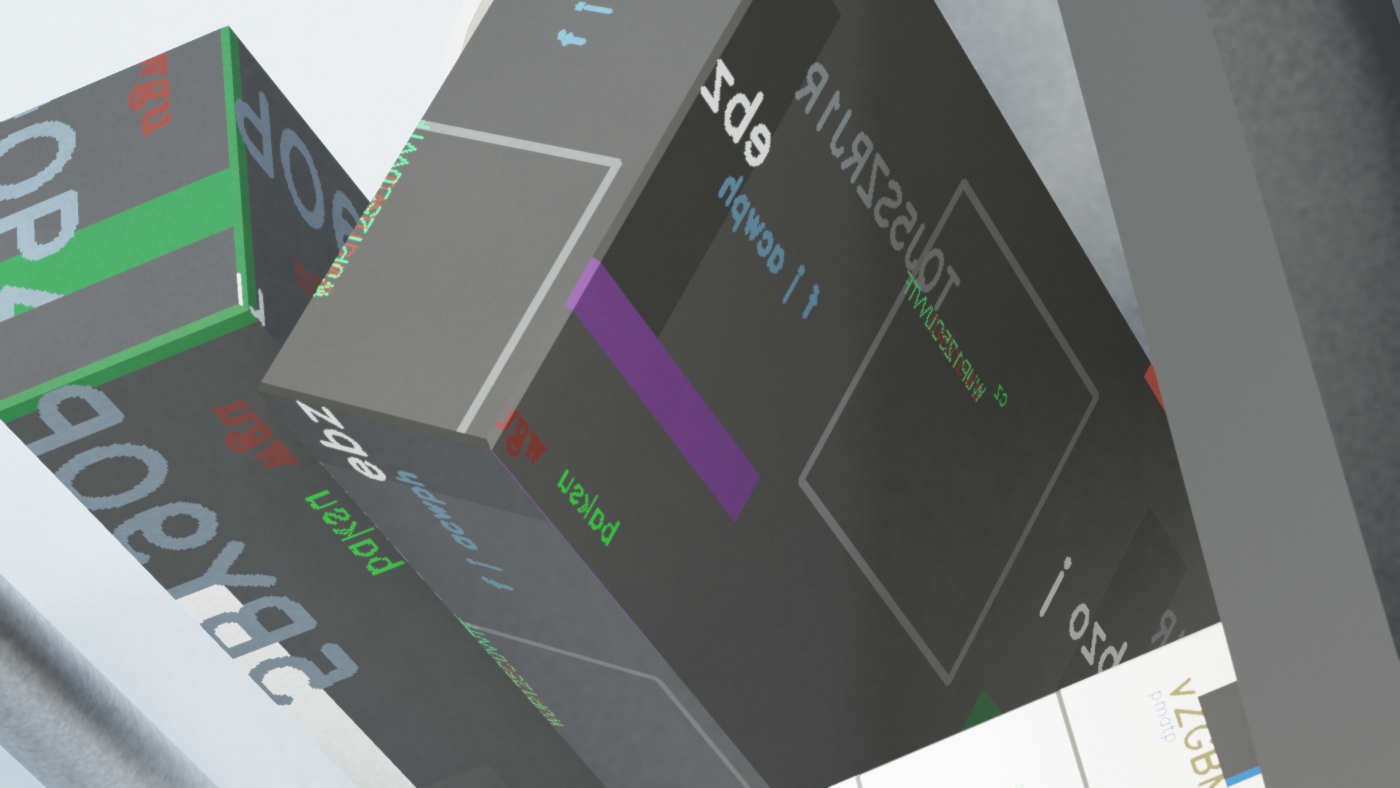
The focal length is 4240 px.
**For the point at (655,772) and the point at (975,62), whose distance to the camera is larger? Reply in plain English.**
The point at (975,62) is further.

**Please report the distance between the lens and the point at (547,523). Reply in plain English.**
About 48.8 cm from the camera.

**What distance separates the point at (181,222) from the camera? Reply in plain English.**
That's 51.2 cm.

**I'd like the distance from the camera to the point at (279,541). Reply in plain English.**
Maybe 53.3 cm.

